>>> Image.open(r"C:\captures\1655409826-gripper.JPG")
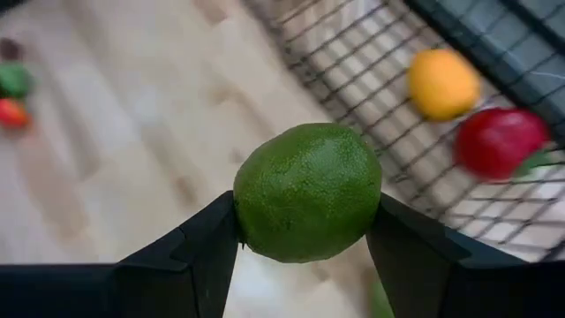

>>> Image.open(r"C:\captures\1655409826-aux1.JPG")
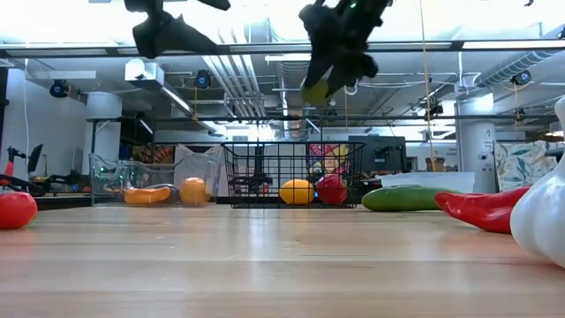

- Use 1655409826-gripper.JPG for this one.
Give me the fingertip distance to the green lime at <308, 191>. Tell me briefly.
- 0.028 m, roughly.
